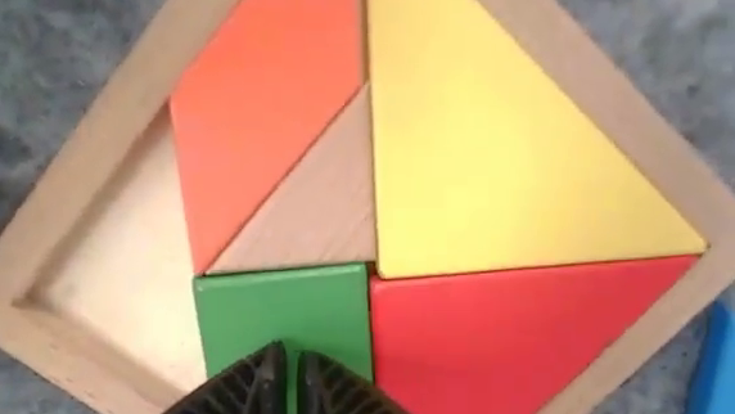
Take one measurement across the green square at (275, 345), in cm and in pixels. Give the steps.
True size ≈ 3.4 cm
Edge pixels: (203, 352), (370, 337)
Apparent size = √((370 - 203)² + (352 - 337)²) = 168 px
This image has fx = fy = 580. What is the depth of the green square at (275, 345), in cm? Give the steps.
Distance from the camera = focal length · true size / apparent size = 580 · 3.4 / 168 = 11.7 cm
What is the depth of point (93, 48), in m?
0.111
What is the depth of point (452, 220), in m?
0.114
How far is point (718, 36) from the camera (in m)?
0.115
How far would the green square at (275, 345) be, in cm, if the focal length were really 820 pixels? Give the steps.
Distance from the camera = focal length · true size / apparent size = 820 · 3.4 / 168 = 16.6 cm
